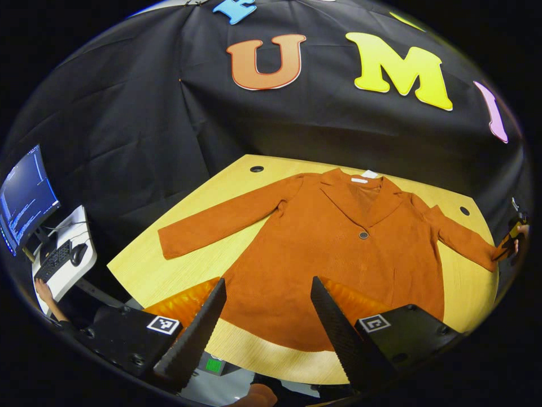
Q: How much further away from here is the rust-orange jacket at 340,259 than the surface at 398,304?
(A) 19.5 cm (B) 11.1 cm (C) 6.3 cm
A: B
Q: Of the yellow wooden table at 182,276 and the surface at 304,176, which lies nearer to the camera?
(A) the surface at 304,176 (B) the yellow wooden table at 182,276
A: B
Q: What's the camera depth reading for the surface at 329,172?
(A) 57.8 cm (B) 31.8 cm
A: A
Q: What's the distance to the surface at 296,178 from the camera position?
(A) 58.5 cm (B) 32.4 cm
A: A
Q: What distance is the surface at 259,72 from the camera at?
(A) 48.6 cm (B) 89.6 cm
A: A
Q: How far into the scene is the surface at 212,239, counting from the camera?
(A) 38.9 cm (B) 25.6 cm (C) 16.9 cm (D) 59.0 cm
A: A
